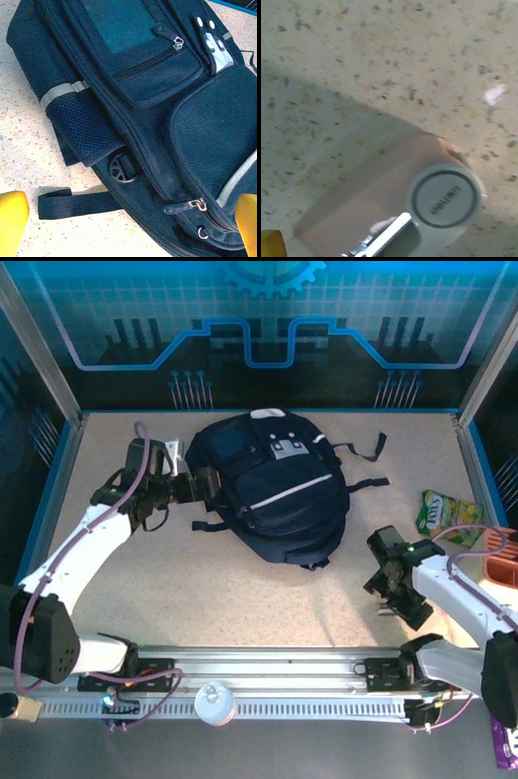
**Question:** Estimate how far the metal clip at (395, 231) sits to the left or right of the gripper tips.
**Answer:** Centering the tool tip on the metal clip at (395, 231) calls for a sideways translation of 0.7 centimeters left.

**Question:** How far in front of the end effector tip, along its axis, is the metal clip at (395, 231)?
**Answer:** Moving straight along its axis, the tool tip reaches the level of the metal clip at (395, 231) after 0.7 centimeters.

